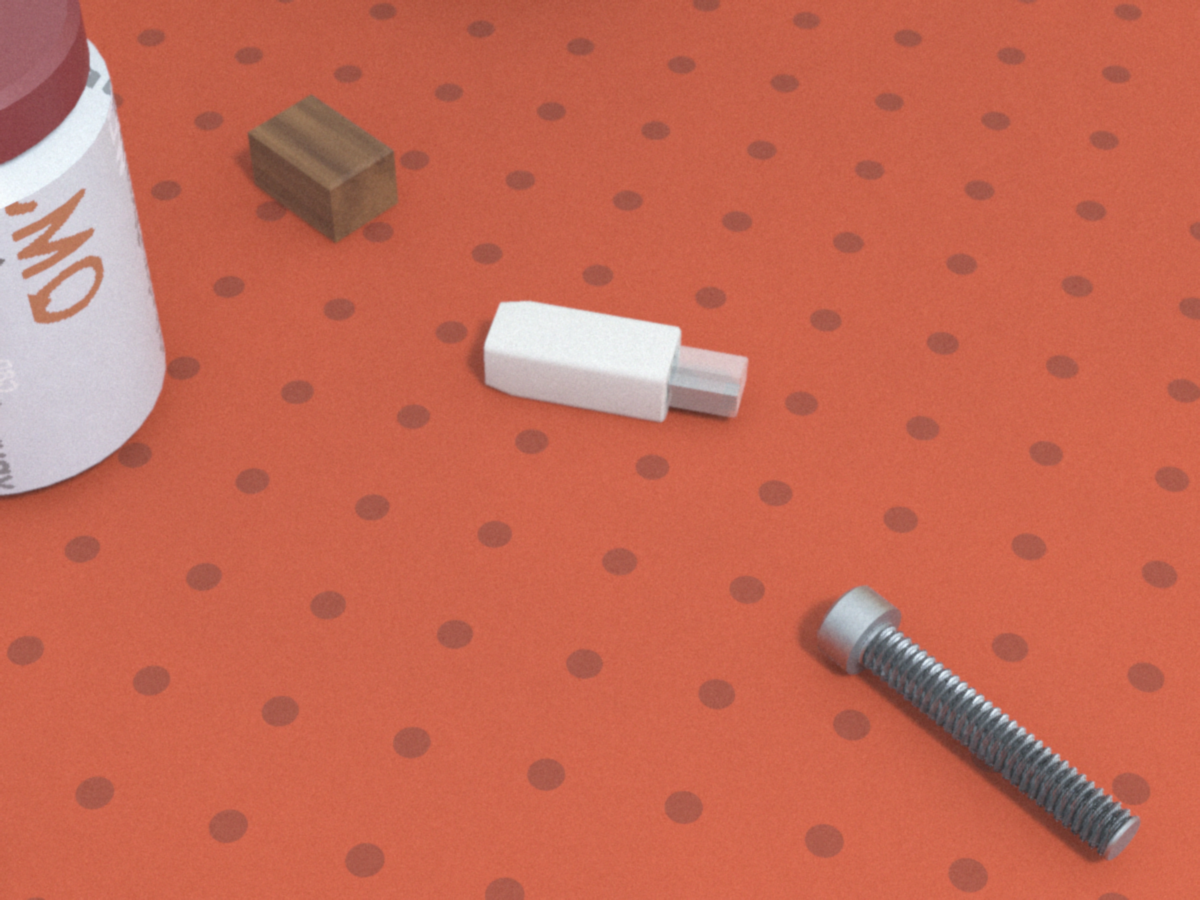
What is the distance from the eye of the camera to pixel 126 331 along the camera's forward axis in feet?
1.424

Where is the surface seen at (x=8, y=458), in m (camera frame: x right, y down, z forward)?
(-0.117, 0.002, 0.432)

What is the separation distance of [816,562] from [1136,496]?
0.229 feet

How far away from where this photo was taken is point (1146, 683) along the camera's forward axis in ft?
1.370

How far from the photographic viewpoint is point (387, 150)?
493 millimetres

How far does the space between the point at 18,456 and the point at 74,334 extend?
0.031 metres

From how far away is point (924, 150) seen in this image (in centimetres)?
52.1

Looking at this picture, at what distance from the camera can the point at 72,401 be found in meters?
0.429

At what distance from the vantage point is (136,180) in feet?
1.679

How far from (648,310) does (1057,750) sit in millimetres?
138

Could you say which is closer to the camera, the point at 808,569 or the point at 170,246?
the point at 808,569

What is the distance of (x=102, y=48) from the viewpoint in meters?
0.545

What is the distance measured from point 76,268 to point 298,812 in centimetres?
11.0

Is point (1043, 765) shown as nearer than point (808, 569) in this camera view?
Yes

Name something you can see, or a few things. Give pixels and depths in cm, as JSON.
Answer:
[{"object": "block", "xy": [323, 167], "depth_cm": 48.8}]

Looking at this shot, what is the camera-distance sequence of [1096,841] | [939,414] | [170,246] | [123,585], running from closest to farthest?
[1096,841]
[123,585]
[939,414]
[170,246]

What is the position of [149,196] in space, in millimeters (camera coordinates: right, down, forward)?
(-105, -59, 508)

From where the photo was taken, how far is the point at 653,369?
45.2 centimetres
